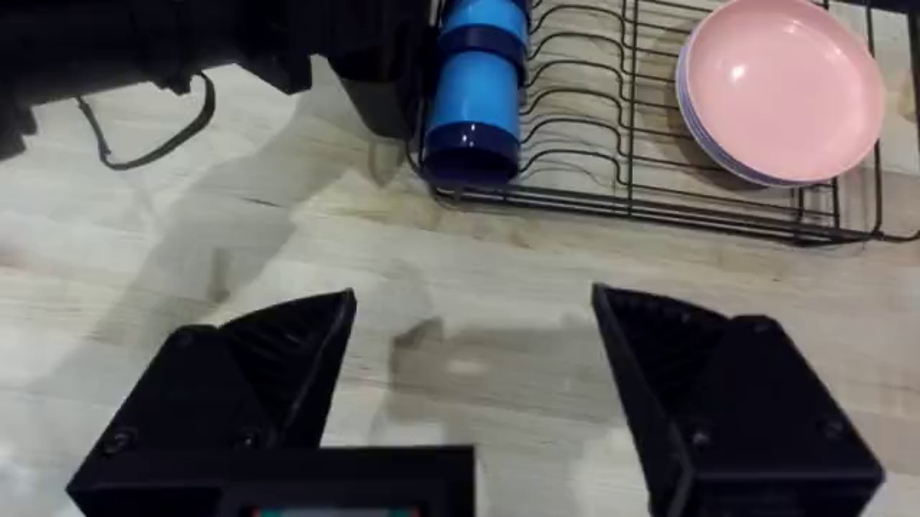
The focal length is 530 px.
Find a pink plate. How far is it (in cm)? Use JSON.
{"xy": [784, 78], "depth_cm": 47.5}
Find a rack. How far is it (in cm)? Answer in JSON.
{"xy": [614, 164], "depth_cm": 48.4}
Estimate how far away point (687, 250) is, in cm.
47.2
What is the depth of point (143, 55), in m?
0.23
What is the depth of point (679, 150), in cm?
49.0
